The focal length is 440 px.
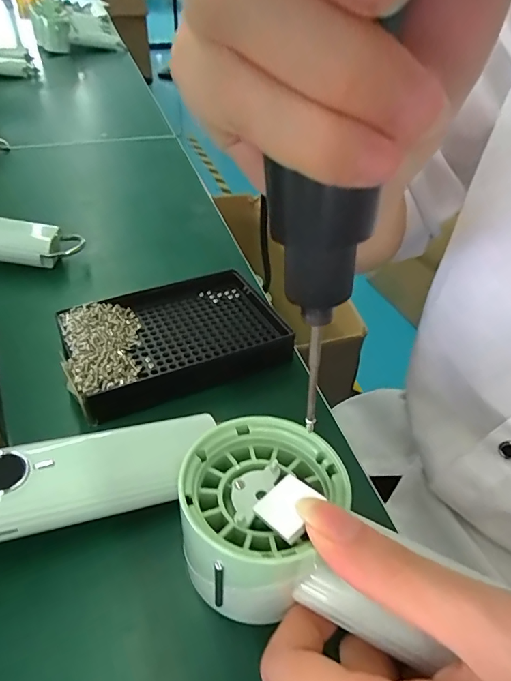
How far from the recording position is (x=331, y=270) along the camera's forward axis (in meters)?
0.14

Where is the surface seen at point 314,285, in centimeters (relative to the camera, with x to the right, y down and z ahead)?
(1.7, -1.6, 14.3)

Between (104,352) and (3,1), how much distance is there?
222.9 cm

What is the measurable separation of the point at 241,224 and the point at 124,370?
42.84 inches

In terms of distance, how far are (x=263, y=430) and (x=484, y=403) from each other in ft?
0.53

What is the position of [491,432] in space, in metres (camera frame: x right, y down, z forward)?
(0.140, 0.058, 0.274)

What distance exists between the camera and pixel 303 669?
0.13 m

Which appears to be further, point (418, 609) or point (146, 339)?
point (146, 339)

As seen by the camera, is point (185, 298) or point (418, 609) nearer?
point (418, 609)

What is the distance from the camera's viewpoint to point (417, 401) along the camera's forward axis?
0.32m

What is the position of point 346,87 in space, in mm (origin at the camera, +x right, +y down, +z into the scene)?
(18, -51, 101)

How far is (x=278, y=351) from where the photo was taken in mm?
302

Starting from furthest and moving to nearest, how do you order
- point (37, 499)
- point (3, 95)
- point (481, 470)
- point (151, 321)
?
point (3, 95)
point (151, 321)
point (481, 470)
point (37, 499)

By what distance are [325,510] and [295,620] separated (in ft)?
0.16

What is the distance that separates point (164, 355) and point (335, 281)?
0.17 meters

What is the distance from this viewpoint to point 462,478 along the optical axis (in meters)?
0.28

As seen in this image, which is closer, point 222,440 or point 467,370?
point 222,440

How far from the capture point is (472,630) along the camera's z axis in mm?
114

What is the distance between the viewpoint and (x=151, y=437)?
0.700 ft

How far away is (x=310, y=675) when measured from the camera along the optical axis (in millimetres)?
128

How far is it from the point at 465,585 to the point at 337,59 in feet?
0.44

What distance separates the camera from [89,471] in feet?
0.62

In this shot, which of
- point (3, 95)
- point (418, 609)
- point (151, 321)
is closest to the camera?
point (418, 609)
